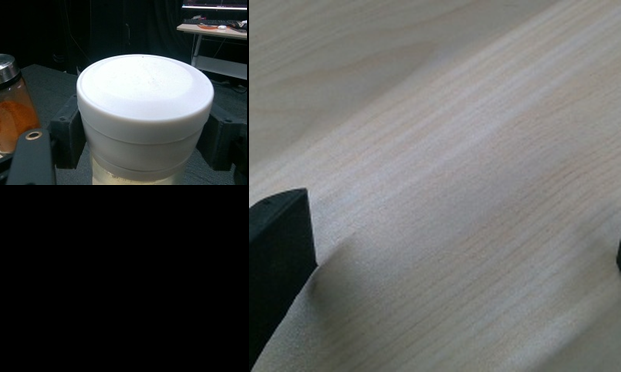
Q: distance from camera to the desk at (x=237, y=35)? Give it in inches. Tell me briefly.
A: About 49.9 inches.
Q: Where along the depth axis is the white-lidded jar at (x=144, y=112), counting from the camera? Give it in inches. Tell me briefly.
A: Estimated at 2.3 inches.
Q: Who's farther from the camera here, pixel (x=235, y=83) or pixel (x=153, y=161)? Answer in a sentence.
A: It's pixel (x=235, y=83).
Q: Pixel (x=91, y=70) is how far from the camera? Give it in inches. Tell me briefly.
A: Close to 3.2 inches.
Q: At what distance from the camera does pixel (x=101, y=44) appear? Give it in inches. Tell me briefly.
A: Depth: 68.1 inches.
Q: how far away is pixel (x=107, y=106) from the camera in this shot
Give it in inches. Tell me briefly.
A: Depth: 2.4 inches.
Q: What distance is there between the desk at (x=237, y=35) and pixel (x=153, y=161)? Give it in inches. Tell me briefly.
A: Approximately 60.8 inches.
